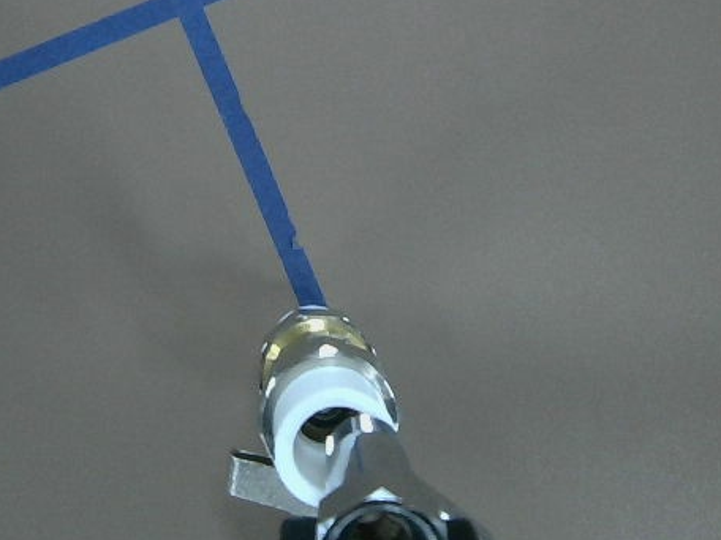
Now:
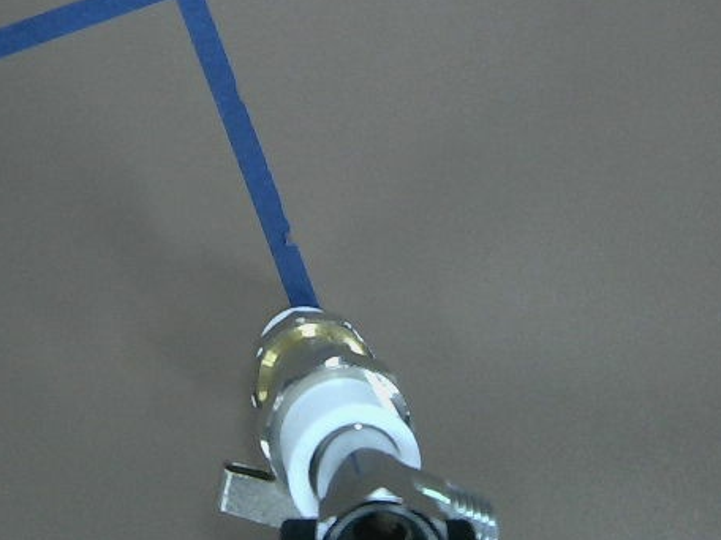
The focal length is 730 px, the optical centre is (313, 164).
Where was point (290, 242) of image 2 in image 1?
[296, 245]
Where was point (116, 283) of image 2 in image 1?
[134, 290]
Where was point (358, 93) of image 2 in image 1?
[356, 102]
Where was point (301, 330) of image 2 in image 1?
[303, 326]
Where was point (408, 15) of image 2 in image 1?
[402, 24]
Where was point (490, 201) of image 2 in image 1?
[487, 199]
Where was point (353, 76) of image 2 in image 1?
[351, 86]
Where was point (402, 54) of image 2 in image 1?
[397, 62]
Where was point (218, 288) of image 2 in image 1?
[231, 291]
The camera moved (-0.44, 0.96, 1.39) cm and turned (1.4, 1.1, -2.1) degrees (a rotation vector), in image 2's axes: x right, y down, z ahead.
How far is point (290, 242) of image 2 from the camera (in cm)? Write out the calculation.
In image 1: (296, 245)
Lens distortion: small
Without the rotation = (296, 245) rotated by (-1.4, -1.1, 2.1) degrees = (279, 262)
Shift in y = 262 - 242 = 20 px
Pixels from centre = 262 - 164 = 98 px
Depth = (focal length × move down - pixels from centre × move ahead) / shift = (730 × 0.96 - 98 × 1.39) / 20 = (700.8 - 136.22) / 20 = 564.58 / 20 = 28.2 cm
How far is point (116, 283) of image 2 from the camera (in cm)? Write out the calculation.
In image 1: (134, 290)
Lens distortion: small
Without the rotation = (134, 290) rotated by (-1.4, -1.1, 2.1) degrees = (113, 302)
Shift in y = 302 - 283 = 19 px
Pixels from centre = 302 - 164 = 138 px
Depth = (focal length × move down - pixels from centre × move ahead) / shift = (730 × 0.96 - 138 × 1.39) / 19 = (700.8 - 191.82) / 19 = 508.98 / 19 = 26.8 cm
